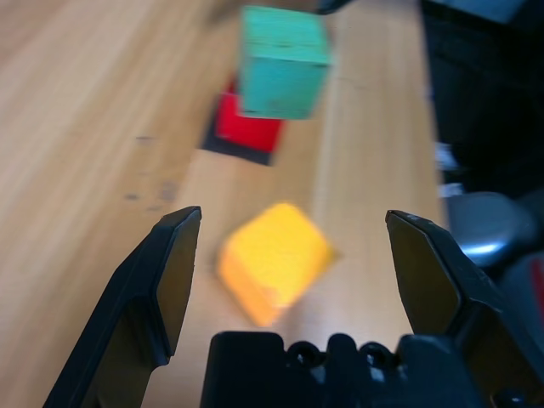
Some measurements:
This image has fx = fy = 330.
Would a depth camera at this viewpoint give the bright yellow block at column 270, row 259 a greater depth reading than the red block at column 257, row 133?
No

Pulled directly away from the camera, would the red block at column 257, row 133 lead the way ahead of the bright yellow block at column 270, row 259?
Yes

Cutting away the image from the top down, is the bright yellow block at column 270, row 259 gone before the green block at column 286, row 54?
No

